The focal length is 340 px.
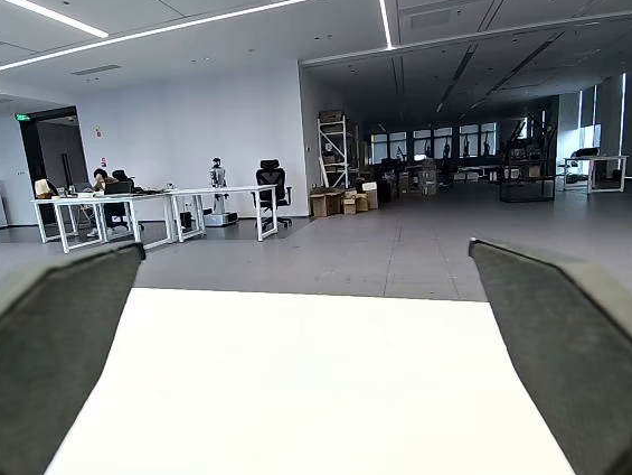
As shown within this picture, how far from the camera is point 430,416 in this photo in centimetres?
27.0

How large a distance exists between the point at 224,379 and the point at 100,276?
30.6 centimetres

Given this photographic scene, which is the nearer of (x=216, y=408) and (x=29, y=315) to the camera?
(x=29, y=315)

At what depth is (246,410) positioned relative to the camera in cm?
30.1

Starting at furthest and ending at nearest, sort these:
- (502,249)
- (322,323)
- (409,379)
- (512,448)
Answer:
(322,323) → (409,379) → (512,448) → (502,249)

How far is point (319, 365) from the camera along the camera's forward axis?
359 mm

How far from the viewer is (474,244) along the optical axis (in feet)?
0.311

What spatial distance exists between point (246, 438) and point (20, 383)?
0.248 m

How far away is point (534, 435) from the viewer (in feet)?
0.787

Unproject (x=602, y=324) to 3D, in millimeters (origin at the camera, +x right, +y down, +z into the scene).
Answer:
(45, 14, 50)

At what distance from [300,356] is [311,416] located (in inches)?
3.77

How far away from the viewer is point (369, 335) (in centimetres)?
40.6

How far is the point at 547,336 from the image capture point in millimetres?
63

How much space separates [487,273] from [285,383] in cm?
29.0

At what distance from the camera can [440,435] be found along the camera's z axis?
250 mm

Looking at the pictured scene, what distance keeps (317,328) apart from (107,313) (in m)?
0.373

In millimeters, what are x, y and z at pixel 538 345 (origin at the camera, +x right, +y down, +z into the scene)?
(45, 22, 66)

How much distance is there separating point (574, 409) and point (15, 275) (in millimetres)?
106

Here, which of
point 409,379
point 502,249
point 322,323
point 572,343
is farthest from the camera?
point 322,323

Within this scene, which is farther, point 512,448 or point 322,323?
point 322,323

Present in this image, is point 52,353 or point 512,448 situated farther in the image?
point 512,448

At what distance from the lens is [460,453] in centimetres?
23.3

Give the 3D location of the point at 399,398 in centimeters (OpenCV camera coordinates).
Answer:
(7.5, 14.3, 29.5)
